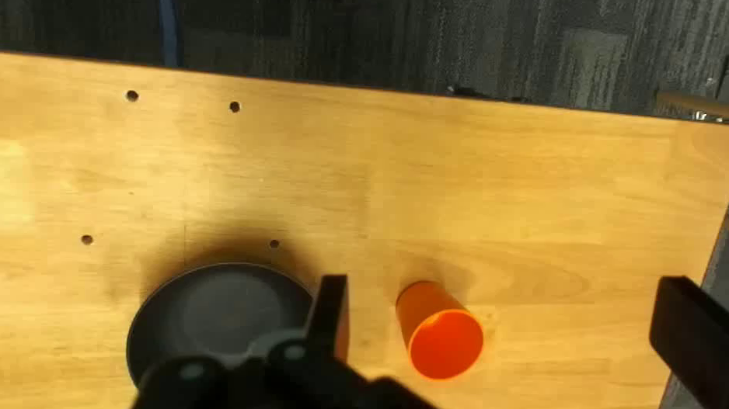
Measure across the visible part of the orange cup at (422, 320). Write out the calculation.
Actual size ≈ 10.0 cm
Endpoints: (398, 296), (469, 366)
Apparent size = √((469 − 398)² + (366 − 296)²) = 100 px
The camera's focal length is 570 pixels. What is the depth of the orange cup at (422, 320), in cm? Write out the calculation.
Depth = focal length × actual size ÷ apparent size = 570 × 10.0 ÷ 100 = 57.0 cm
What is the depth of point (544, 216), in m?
0.607
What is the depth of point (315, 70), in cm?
127.0
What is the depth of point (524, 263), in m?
0.623
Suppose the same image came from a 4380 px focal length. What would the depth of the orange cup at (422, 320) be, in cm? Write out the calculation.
Depth = focal length × actual size ÷ apparent size = 4380 × 10.0 ÷ 100 = 438.0 cm
